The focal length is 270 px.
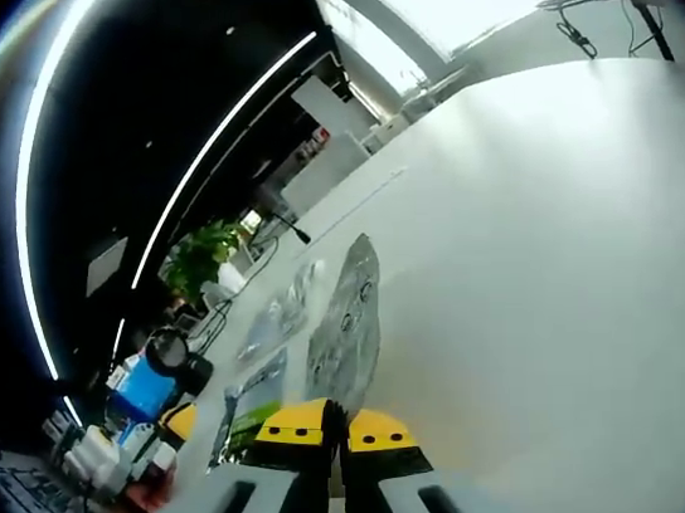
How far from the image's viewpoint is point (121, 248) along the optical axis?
3.162 metres

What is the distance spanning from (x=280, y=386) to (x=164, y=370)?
32.8cm

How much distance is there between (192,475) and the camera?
0.616ft

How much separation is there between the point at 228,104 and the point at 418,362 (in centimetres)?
414.5

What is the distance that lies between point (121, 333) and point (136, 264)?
1.630 meters

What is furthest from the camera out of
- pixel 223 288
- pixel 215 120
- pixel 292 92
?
pixel 292 92

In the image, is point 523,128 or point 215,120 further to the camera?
point 215,120

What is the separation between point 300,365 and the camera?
8.43 inches

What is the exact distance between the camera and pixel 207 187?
187.49 inches

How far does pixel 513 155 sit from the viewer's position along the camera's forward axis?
0.665 ft

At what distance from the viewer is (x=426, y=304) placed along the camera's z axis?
0.529ft

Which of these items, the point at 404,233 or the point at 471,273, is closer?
the point at 471,273

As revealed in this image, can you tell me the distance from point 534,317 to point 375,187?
0.433 m

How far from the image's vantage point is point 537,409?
67 mm

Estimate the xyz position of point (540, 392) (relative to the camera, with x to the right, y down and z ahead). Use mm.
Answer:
(75, 50, 70)

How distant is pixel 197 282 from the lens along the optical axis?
34.31 inches

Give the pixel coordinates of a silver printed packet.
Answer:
(346, 323)

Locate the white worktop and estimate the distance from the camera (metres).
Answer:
(558, 279), 0.097 metres

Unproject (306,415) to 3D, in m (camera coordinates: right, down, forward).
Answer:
(-0.014, 0.059, 0.087)
